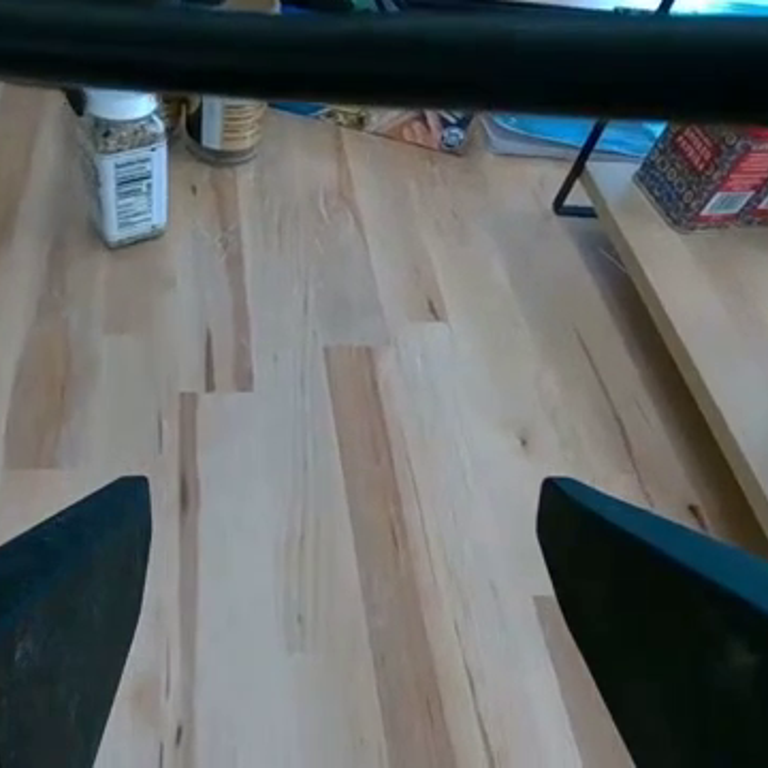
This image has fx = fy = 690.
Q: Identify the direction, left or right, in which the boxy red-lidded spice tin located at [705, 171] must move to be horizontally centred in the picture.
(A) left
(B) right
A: (A) left
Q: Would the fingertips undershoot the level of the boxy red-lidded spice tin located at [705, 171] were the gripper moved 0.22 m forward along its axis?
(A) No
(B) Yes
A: (B) Yes
